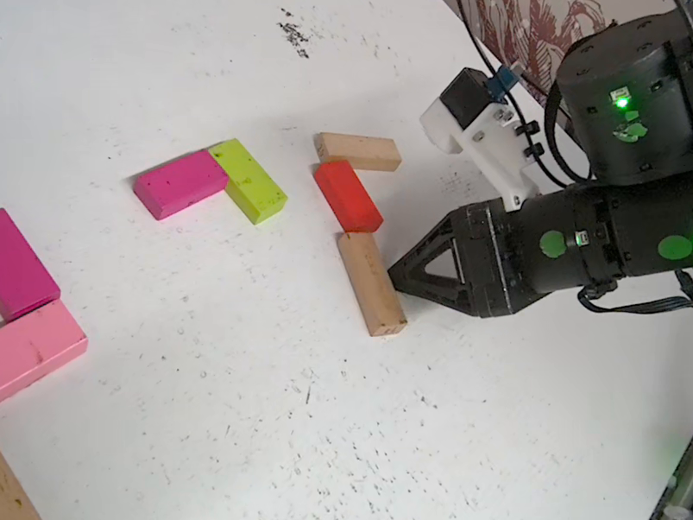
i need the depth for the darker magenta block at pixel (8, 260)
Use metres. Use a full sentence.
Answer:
The darker magenta block at pixel (8, 260) appears at a camera distance of 0.305 metres.
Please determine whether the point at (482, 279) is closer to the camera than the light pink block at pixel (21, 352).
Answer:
No.
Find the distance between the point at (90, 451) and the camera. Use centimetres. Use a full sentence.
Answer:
From the lens, the point at (90, 451) is about 28.7 centimetres away.
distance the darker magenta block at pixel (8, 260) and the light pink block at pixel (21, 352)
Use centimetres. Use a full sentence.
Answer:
The 3D distance between the darker magenta block at pixel (8, 260) and the light pink block at pixel (21, 352) comes to 5.3 centimetres.
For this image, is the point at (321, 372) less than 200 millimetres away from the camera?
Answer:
No.
